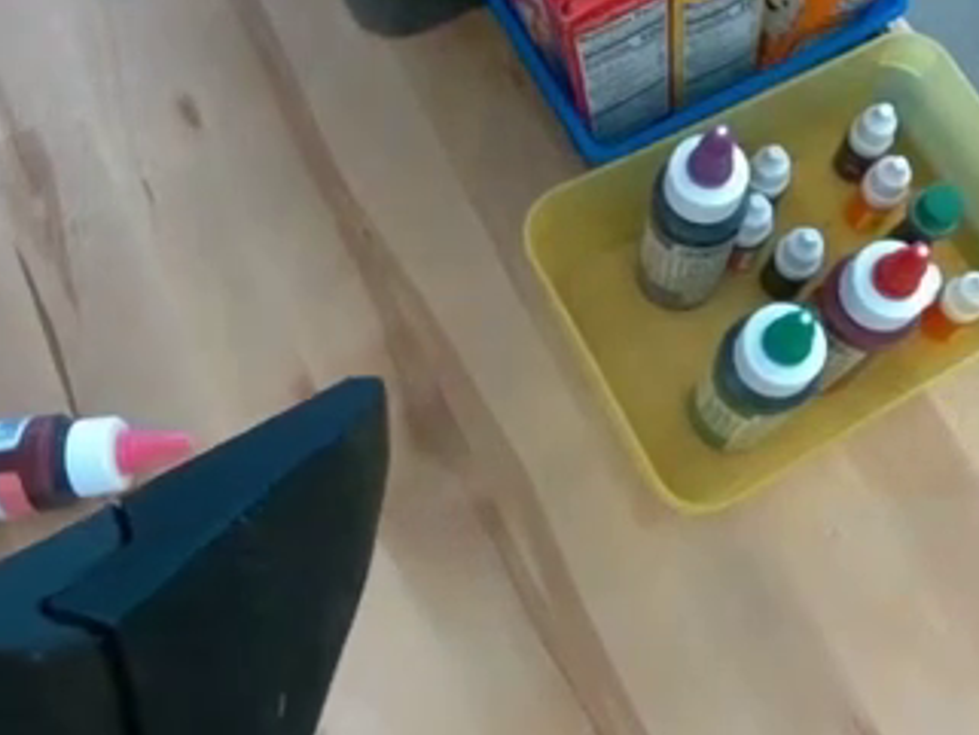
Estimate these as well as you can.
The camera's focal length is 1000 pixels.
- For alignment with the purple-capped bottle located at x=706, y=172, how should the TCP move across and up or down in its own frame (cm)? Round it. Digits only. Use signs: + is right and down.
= (2, 3)
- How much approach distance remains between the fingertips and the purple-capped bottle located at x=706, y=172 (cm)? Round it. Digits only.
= 22
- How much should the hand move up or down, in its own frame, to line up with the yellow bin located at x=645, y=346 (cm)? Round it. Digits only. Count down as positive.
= 12
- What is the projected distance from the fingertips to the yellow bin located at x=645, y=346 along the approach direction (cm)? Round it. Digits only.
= 28
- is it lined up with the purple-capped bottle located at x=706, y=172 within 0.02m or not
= no
